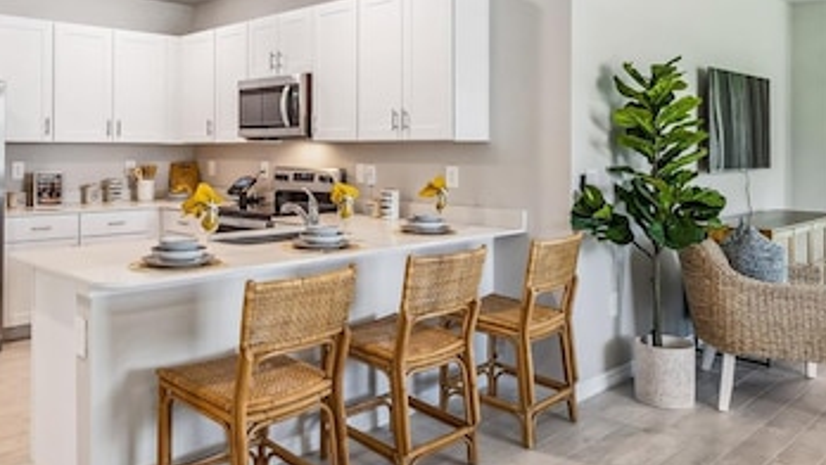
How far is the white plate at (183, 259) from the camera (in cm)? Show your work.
Edges: (140, 261), (217, 259)
Actual span: about 28.6 cm
Span in the image = sqrt((217 - 140)^2 + (261 - 259)^2) = 77 px
Focal length: about 730 px
Depth = focal length * actual span / span in the image = 730 * 28.6 / 77 = 271.1 cm
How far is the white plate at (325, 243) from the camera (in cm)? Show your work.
Edges: (292, 243), (351, 243)
Actual span: about 26.1 cm
Span in the image = 351 - 292 = 59 px
Depth = focal length * actual span / span in the image = 730 * 26.1 / 59 = 322.9 cm
